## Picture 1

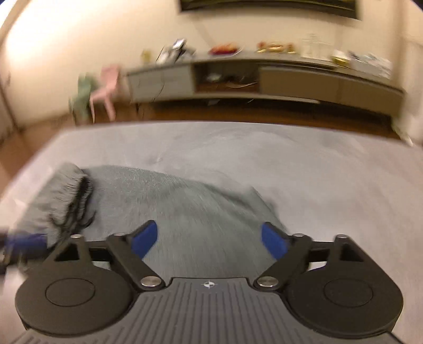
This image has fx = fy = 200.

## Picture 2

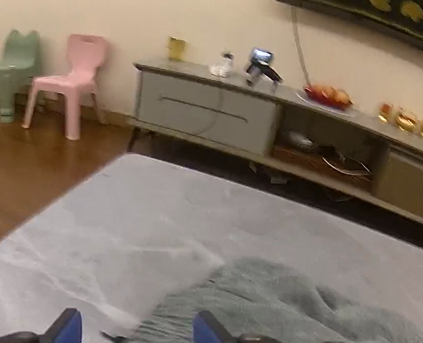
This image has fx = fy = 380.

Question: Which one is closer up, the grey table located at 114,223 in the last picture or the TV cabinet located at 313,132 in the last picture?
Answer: grey table

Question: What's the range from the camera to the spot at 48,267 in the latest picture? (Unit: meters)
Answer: 0.35

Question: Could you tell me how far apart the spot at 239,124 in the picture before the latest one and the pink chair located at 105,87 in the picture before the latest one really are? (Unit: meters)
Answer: 1.95

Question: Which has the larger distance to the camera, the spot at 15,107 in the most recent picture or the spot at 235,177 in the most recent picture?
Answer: spot at 15,107 in the most recent picture

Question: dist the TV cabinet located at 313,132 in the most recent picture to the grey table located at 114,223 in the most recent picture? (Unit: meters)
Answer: 1.46

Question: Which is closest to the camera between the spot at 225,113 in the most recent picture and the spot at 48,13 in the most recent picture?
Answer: spot at 225,113 in the most recent picture

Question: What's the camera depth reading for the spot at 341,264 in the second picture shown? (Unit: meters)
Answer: 0.49

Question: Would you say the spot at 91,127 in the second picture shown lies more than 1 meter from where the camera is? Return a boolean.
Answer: true

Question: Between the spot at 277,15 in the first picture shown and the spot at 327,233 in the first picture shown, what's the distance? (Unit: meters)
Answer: 1.62

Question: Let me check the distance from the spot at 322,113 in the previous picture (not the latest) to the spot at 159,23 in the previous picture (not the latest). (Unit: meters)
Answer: 1.59

